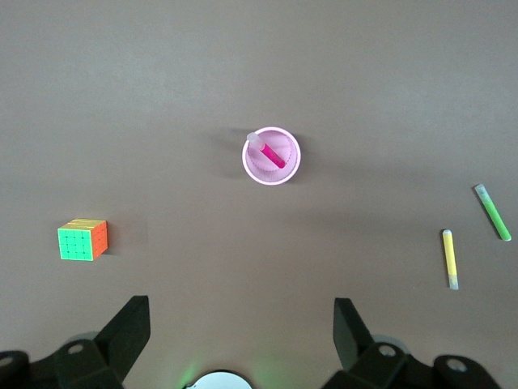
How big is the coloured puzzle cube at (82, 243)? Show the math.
Physical size: about 7.8 cm
Endpoints: (82, 219), (82, 260)
Size in pixels = 260 - 219 = 41 px
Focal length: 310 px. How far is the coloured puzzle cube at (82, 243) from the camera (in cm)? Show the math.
Depth = focal length * physical size / size in pixels = 310 * 7.8 / 41 = 59.0 cm
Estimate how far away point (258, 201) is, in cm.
60.3
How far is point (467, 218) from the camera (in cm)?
61.3
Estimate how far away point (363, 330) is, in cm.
11.9
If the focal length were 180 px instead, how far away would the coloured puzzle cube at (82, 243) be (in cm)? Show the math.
Depth = focal length * physical size / size in pixels = 180 * 7.8 / 41 = 34.2 cm
